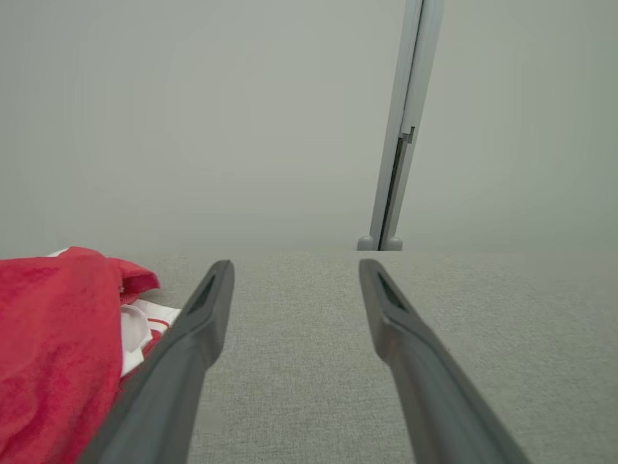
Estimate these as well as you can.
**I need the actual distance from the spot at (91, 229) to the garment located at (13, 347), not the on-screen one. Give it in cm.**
68.1

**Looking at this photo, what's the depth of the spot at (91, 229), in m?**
0.731

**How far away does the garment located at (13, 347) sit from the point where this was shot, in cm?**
15.6

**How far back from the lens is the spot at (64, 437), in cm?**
14.5

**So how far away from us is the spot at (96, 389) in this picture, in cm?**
16.8

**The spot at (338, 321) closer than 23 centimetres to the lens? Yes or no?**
no

